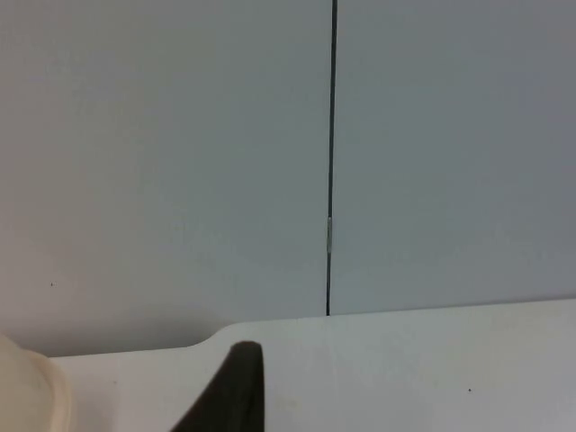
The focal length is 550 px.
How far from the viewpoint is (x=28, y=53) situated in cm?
42.1

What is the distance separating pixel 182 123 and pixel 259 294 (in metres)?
0.229

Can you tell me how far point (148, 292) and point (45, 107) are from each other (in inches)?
8.99

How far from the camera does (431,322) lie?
63.9 centimetres

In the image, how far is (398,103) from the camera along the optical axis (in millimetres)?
474

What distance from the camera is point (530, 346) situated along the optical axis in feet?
1.992

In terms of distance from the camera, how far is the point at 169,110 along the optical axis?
46.0 centimetres

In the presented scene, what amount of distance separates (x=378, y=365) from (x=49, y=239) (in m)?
0.361

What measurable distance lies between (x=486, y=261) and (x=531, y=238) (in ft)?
0.170

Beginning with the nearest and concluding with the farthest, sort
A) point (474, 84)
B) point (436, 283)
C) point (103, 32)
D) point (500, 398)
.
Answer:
point (103, 32) → point (474, 84) → point (500, 398) → point (436, 283)

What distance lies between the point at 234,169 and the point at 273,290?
169mm

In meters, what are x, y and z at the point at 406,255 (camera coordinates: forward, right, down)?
(0.597, 0.130, 0.026)

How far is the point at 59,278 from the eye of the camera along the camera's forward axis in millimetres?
574

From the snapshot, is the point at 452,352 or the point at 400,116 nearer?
the point at 400,116

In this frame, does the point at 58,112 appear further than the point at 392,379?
No

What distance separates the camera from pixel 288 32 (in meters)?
0.424

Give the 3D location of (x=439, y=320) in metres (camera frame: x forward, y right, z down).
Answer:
(0.641, 0.178, 0.104)

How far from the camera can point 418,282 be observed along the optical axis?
0.626 metres

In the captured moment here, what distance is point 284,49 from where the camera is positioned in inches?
17.04

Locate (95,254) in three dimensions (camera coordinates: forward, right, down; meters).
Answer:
(0.557, -0.193, 0.023)

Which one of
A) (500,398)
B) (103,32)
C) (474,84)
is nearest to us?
(103,32)

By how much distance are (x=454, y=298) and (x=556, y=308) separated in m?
0.121

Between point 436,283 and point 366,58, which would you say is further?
point 436,283
